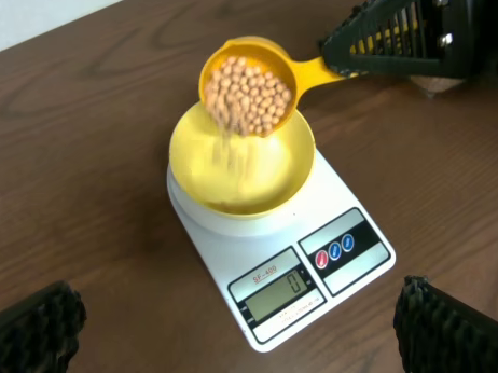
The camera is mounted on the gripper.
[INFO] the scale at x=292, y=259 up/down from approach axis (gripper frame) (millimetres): 127 down
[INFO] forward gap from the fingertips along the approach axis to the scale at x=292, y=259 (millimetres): 175
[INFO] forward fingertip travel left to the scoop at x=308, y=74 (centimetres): 15
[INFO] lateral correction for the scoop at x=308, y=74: right
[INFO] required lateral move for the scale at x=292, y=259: right
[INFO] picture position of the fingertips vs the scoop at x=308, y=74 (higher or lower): lower
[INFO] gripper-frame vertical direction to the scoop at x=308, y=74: up
